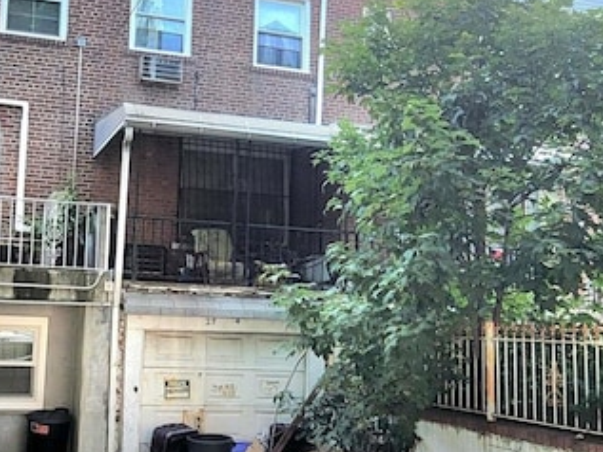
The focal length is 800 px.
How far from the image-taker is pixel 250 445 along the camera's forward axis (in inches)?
432

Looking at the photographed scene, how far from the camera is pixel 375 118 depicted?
8329 millimetres

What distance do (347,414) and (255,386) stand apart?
94.0 inches

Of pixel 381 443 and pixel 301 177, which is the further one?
pixel 301 177

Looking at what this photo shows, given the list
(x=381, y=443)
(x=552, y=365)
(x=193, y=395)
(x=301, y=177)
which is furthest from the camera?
(x=301, y=177)

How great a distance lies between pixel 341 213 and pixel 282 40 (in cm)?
342

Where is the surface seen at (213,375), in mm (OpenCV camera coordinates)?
(-1242, 2118, 11199)

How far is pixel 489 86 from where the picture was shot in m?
7.75

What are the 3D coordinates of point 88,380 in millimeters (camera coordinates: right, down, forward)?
(-2781, 2025, 10275)

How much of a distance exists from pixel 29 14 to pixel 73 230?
380cm

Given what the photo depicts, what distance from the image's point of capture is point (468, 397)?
8306 mm

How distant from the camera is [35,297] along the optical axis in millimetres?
10059

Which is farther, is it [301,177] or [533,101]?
[301,177]

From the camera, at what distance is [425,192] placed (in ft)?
24.0

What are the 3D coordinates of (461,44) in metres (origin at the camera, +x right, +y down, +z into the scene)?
(1.54, -1.75, 7.76)

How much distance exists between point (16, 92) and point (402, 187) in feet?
23.6

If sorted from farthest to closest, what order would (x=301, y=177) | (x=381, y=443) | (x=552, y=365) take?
(x=301, y=177), (x=381, y=443), (x=552, y=365)

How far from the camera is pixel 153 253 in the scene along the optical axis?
1163 centimetres

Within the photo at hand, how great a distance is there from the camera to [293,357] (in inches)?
458

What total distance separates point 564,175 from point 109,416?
644 centimetres

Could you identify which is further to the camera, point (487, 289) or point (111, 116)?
point (111, 116)

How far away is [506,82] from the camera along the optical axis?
25.4 ft

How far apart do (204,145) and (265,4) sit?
9.47 ft
